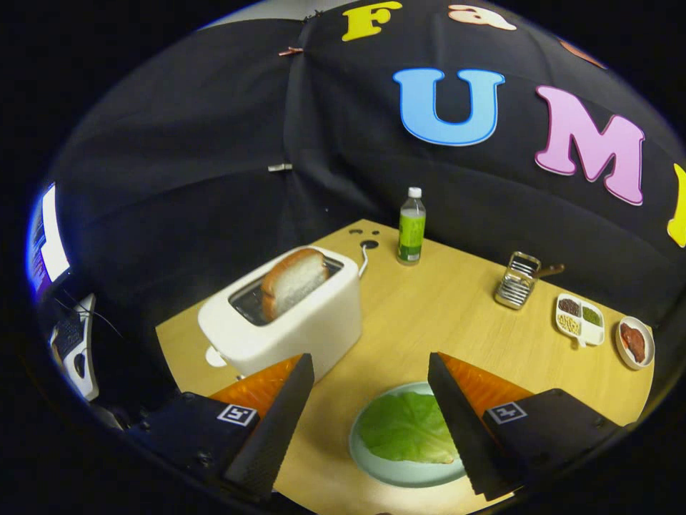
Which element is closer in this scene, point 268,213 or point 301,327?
point 301,327

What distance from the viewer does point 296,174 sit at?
34.51 inches

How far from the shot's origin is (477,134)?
455mm

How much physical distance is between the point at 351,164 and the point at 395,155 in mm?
180

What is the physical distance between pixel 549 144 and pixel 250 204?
966 millimetres

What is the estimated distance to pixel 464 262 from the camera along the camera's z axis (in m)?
0.563

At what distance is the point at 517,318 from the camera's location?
361 mm

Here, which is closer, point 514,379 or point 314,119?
point 514,379

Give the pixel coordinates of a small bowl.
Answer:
[634, 343]

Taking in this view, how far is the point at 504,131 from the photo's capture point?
40.0 centimetres

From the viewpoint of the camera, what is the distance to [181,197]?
0.611m

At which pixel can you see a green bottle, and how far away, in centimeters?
(411, 227), 50.9 centimeters

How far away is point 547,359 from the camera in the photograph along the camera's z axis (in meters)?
0.256

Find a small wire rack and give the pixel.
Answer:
(517, 280)

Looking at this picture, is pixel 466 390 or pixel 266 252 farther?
pixel 266 252

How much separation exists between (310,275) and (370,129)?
65.5 cm

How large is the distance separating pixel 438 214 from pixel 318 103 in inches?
26.30

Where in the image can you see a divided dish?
(579, 319)

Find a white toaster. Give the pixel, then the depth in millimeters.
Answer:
(301, 325), 219 millimeters

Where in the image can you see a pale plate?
(369, 458)

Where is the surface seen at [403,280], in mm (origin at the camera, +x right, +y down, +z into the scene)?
(134, 58, 508)

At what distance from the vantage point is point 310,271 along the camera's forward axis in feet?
0.808

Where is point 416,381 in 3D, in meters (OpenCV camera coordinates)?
(0.100, 0.206, 0.282)
